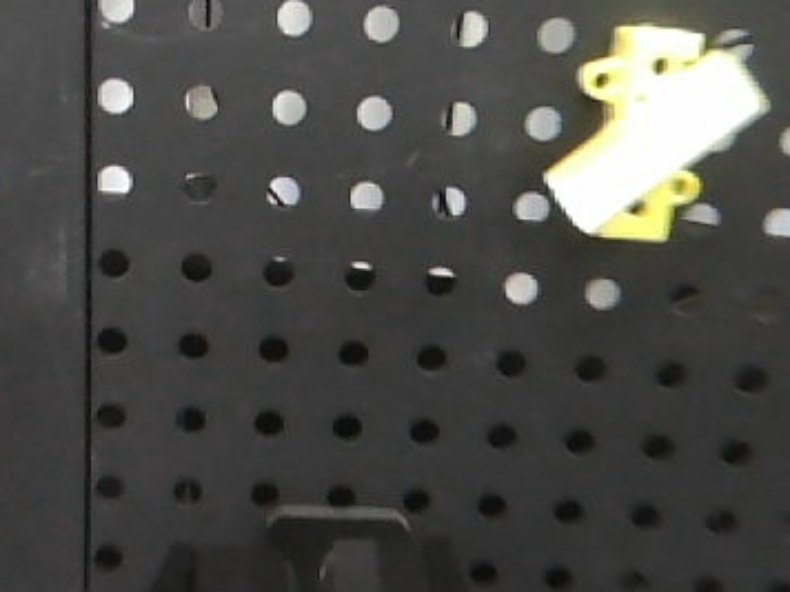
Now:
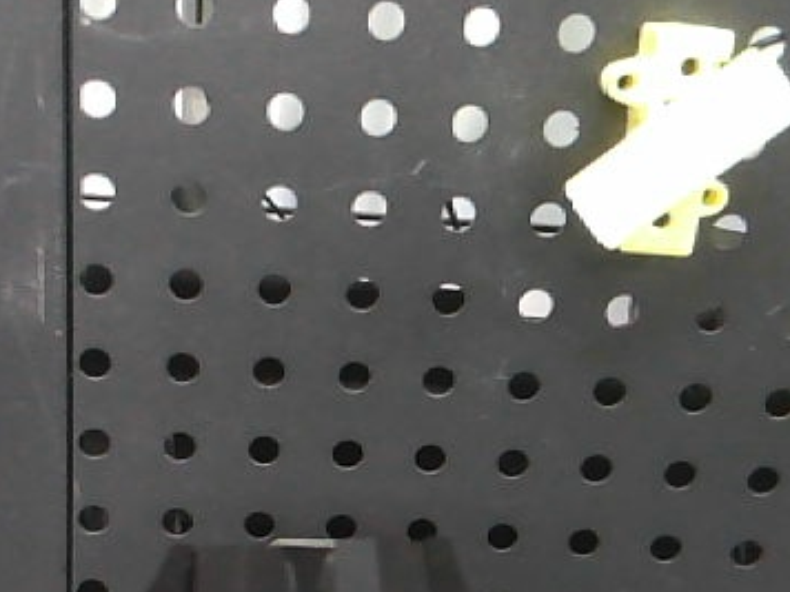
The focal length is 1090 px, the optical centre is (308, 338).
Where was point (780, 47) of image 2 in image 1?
[745, 48]
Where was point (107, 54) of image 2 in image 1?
[125, 54]
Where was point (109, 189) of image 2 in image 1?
[126, 179]
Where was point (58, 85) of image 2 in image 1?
[80, 83]
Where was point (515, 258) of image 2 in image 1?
[502, 244]
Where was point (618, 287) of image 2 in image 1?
[597, 271]
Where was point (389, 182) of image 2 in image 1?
[385, 173]
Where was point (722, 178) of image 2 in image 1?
[692, 169]
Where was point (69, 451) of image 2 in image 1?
[88, 424]
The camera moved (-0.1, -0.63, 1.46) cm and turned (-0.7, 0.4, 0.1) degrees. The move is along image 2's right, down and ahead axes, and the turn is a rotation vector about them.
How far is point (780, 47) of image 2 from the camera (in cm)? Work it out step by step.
In image 1: (745, 48)
Lens distortion: small
Corrected for the turn = (745, 48) rotated by (0.7, -0.4, -0.1) degrees = (737, 34)
Parallax in x = 737 - 780 = -43 px
Pixels from centre = 737 - 308 = 429 px
Depth = (focal length * move right - pixels from centre * move ahead) / parallax = (1090 * (-0.1) - 429 * 1.46) / (-43) = (-109 - 626.34) / (-43) = -735.34 / (-43) = 17.1 cm
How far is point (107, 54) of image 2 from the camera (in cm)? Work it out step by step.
In image 1: (125, 54)
Lens distortion: small
Corrected for the turn = (125, 54) rotated by (0.7, -0.4, -0.1) degrees = (116, 40)
Parallax in y = 40 - 54 = -14 px
Pixels from centre = 40 - 338 = -298 px
Depth = (focal length * move down - pixels from centre * move ahead) / parallax = (1090 * (-0.63) - (-298) * 1.46) / (-14) = (-686.7 - (-435.08)) / (-14) = -251.62 / (-14) = 18.0 cm
